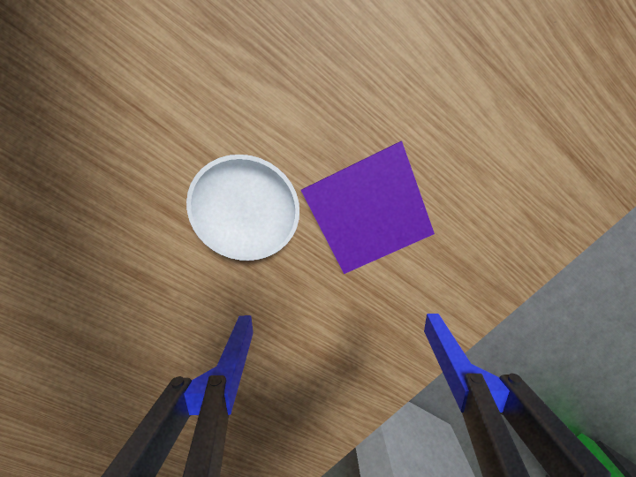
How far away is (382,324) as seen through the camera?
1.019 feet

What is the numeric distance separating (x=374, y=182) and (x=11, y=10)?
0.26m

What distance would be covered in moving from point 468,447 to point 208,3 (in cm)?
230.3

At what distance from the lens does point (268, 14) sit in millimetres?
204

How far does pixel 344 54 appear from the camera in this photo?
0.709 ft

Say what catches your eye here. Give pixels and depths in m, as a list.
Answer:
- bowl [243,207]: 0.250 m
- tile [370,208]: 0.259 m

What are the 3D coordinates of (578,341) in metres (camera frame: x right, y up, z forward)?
(1.258, -0.498, 1.548)

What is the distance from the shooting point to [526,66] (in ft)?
0.74

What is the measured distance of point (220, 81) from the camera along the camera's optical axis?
0.22 meters

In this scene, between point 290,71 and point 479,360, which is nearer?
point 290,71

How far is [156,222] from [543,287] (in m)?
1.62

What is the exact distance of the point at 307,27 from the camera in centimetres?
20.9

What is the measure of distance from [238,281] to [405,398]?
229 millimetres

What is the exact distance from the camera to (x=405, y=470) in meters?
1.22

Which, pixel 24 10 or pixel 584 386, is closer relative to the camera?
pixel 24 10

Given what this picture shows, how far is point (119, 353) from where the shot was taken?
30.5 centimetres

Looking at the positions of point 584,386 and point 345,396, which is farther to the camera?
point 584,386

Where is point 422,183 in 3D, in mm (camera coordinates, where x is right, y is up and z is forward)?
(84, 44, 256)
